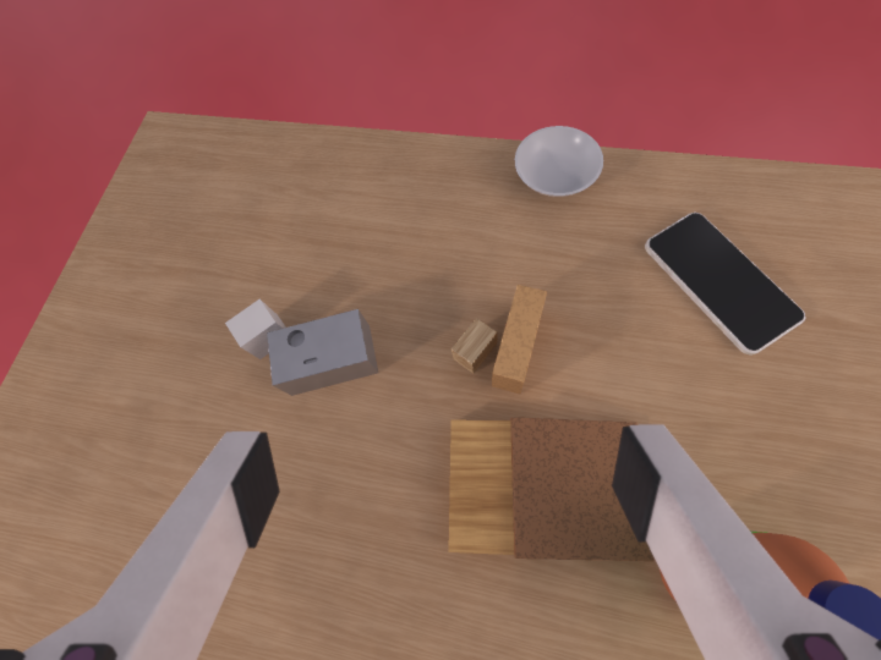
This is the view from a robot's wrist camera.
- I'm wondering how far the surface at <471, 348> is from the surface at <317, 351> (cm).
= 14.5
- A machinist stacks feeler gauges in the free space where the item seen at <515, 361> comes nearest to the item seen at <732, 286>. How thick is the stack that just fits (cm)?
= 13.0
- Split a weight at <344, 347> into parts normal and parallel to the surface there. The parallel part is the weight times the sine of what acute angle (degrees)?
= 0
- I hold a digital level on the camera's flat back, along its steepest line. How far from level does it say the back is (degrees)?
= 22
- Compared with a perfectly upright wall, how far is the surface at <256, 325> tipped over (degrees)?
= 89
